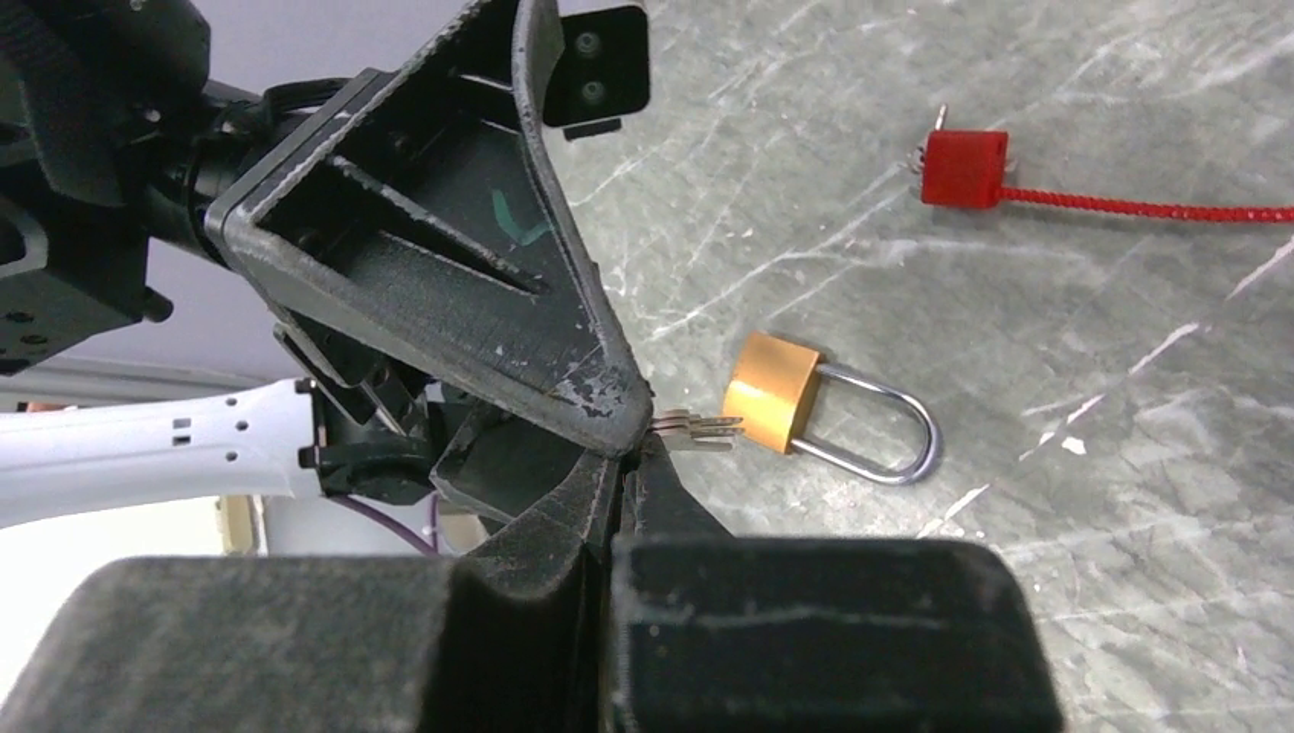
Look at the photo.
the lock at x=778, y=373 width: 48 mm.
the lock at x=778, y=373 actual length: 112 mm.
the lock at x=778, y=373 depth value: 351 mm.
